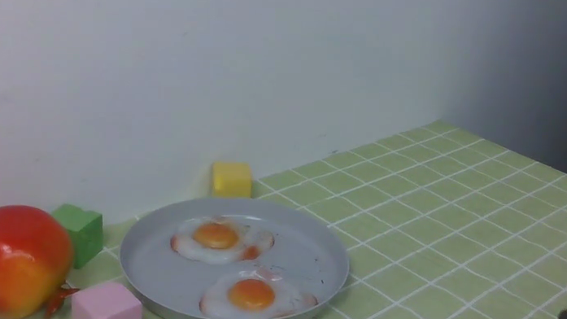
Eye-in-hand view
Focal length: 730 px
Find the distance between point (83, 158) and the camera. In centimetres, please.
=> roughly 61.4 centimetres
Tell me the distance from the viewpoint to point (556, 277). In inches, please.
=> roughly 25.7 inches
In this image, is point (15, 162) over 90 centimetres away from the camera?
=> no
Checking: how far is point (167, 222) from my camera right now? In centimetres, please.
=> roughly 65.3 centimetres
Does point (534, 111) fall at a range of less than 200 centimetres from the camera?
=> yes
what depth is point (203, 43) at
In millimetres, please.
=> roughly 655 millimetres
